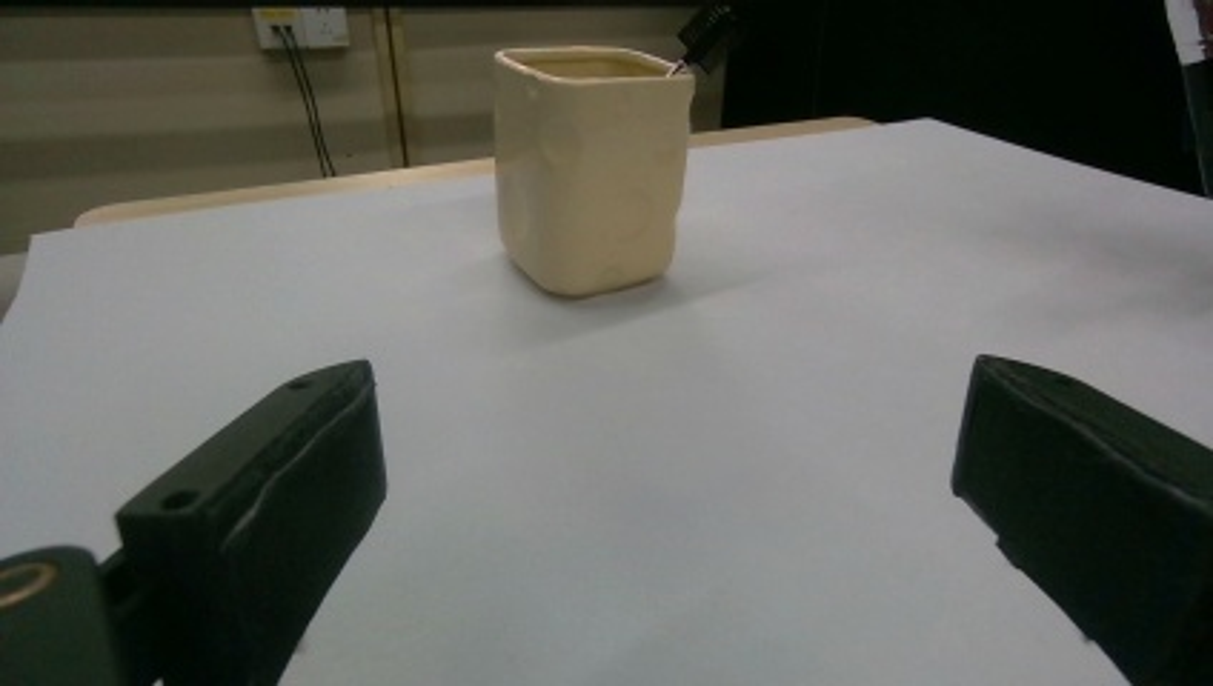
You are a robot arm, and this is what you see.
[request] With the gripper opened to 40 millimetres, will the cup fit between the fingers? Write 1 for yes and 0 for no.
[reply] 0
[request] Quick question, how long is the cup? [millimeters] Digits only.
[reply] 133
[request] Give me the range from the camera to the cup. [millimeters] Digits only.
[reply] 268
